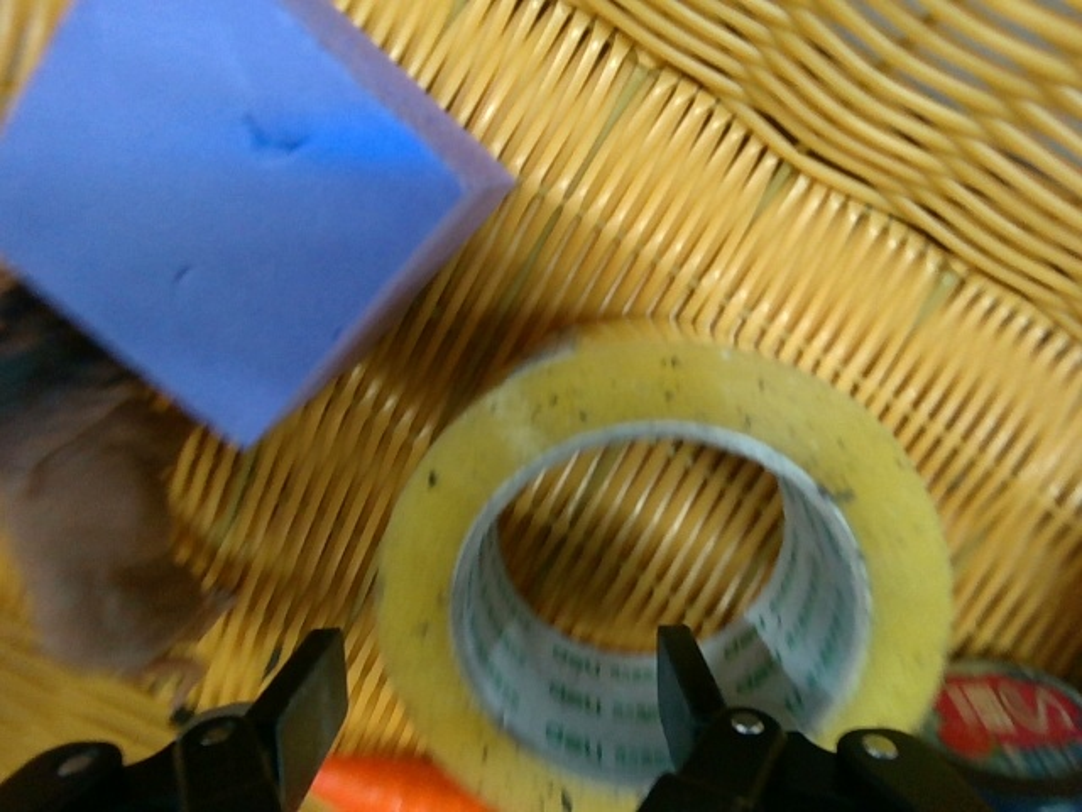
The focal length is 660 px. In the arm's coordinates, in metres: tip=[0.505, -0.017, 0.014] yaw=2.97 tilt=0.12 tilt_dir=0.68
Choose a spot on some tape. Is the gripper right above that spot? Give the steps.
Tape: pixel (425, 560)
Where the gripper would land: (501, 646)
Offset right in the picture ~ -0.009 m
Offset up in the picture ~ 0.037 m
Picture right, in the arm's axes = (cos(yaw), sin(yaw)) = (cos(2.97), sin(2.97)) = (-0.985, 0.171)
Picture up, in the arm's axes = (-sin(yaw), cos(yaw)) = (-0.171, -0.985)
Move = offset right * picture right + offset up * picture up = -0.009 * (-0.985, 0.171) + 0.037 * (-0.171, -0.985) = (0.003, -0.038) m
Target = tip + move = (0.505, -0.017) + (0.003, -0.038) = (0.508, -0.055) m
Length of the move = sqrt(0.003**2 + (-0.038)**2) = 0.038 m
Lined up (within 0.02 m)? 0.038 >= 0.02, so no
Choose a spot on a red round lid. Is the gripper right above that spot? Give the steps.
Red round lid: pixel (1015, 729)
Where the gripper would land: (501, 646)
Offset right in the picture ~ 0.120 m
Offset up in the picture ~ -0.013 m
Picture right, in the arm's axes = (cos(yaw), sin(yaw)) = (cos(2.97), sin(2.97)) = (-0.985, 0.171)
Picture up, in the arm's axes = (-sin(yaw), cos(yaw)) = (-0.171, -0.985)
Move = offset right * picture right + offset up * picture up = 0.120 * (-0.985, 0.171) + (-0.013) * (-0.171, -0.985) = (-0.116, 0.033) m
Target = tip + move = (0.505, -0.017) + (-0.116, 0.033) = (0.389, 0.016) m
Length of the move = sqrt((-0.116)**2 + 0.033**2) = 0.121 m
Lined up (within 0.02 m)? 0.121 >= 0.02, so no
